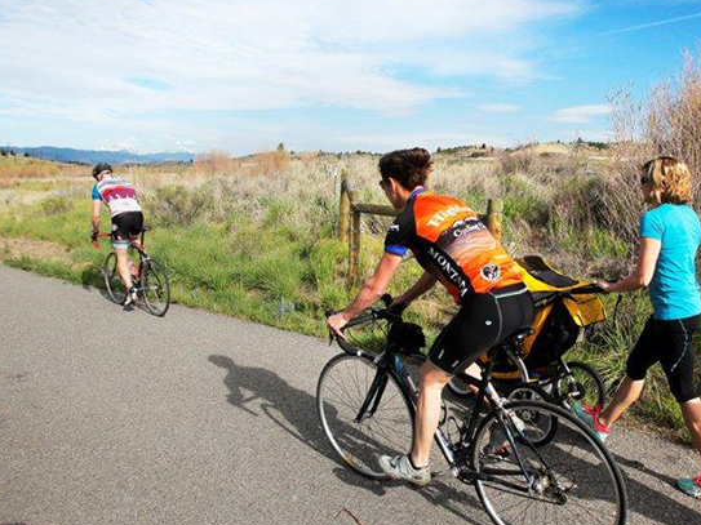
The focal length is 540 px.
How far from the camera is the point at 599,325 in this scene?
5329 millimetres

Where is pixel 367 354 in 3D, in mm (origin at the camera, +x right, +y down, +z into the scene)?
(124, 616, 3590)

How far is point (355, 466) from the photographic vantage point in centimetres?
372

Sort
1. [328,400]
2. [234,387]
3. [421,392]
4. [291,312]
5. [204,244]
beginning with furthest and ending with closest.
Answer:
[204,244] > [291,312] > [234,387] > [328,400] > [421,392]

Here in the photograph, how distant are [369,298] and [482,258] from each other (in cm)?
65

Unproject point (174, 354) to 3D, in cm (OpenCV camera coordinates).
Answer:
(-195, 104, 626)

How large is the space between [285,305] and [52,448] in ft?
12.6

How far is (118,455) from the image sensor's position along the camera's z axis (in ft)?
13.4

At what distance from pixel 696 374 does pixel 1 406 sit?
6.11 m

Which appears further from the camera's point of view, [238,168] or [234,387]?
[238,168]

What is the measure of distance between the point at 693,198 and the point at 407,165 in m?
5.82

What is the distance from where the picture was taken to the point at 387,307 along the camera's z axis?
11.3 feet

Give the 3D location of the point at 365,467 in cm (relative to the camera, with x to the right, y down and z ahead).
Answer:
(12, 143, 372)

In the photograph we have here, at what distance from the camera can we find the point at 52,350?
21.3ft

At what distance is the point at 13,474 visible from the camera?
3.87 meters

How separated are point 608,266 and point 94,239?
7525 mm

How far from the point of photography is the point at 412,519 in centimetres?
317

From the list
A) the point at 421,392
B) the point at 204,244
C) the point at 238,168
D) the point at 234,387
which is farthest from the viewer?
the point at 238,168

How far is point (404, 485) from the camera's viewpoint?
11.7 ft

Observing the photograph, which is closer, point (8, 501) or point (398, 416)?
point (8, 501)

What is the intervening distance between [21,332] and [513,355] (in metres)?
6.40

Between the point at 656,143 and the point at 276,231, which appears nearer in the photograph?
the point at 656,143

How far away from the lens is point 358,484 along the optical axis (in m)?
3.58
